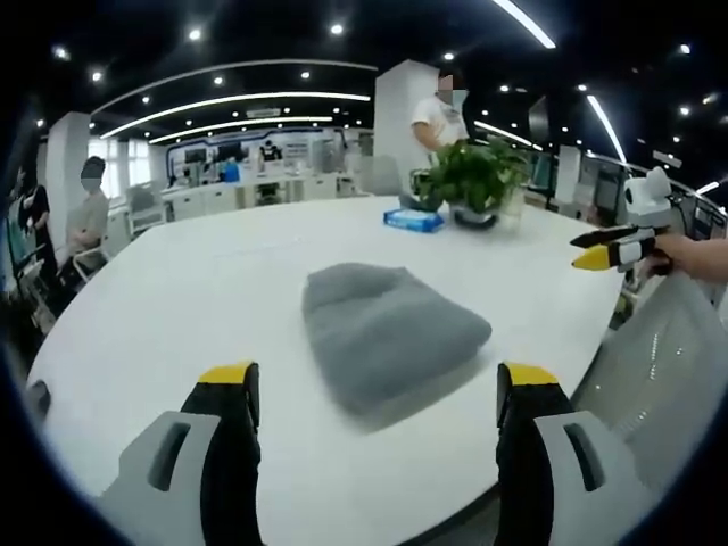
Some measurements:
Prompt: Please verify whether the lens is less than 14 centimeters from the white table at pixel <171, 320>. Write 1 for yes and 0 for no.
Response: 0

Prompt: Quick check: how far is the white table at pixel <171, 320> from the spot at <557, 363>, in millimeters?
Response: 550 millimeters

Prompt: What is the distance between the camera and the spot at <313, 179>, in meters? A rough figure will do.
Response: 2.66 meters

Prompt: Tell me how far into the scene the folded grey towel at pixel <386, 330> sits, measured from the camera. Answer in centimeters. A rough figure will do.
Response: 24 centimeters

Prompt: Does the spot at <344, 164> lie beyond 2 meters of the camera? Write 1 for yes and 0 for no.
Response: 1

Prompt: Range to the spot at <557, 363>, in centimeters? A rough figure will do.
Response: 22 centimeters

